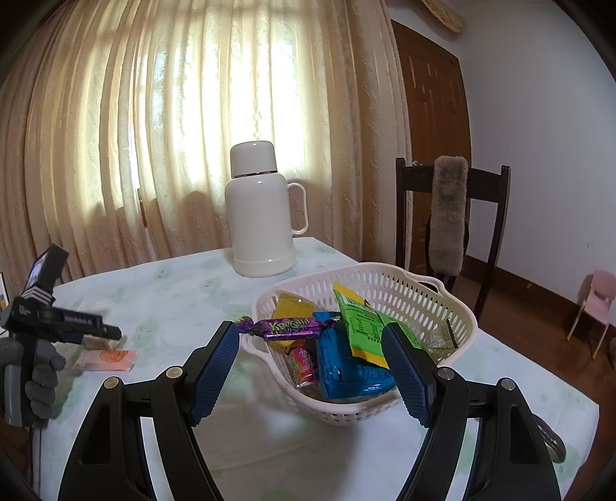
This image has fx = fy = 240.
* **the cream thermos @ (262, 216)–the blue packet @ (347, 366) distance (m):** 0.315
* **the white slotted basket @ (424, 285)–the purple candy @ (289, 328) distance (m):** 0.139
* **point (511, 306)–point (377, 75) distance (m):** 1.881
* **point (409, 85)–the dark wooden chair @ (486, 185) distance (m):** 1.171
